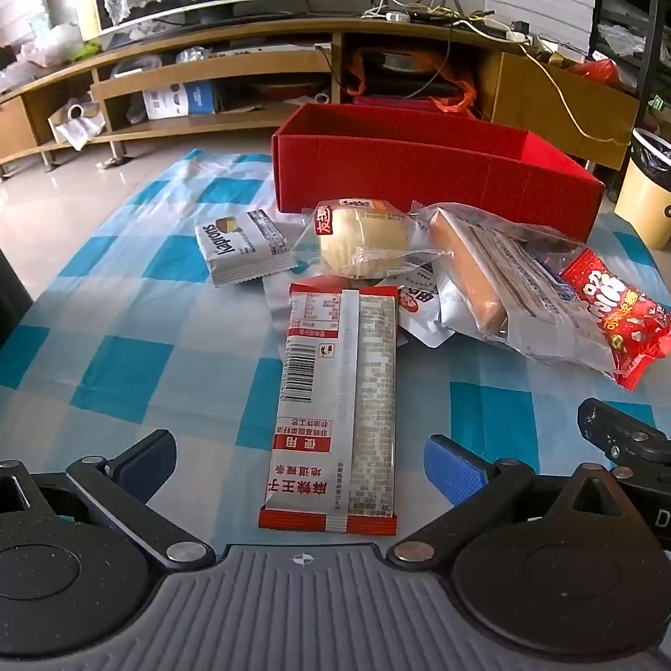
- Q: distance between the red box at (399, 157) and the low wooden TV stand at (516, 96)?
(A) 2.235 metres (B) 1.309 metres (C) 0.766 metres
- C
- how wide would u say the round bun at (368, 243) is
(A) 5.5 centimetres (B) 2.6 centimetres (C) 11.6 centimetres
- A
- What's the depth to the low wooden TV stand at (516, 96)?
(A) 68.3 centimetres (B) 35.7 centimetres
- A
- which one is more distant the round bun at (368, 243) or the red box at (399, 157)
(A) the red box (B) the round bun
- A
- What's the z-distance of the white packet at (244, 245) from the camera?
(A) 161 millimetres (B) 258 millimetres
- B
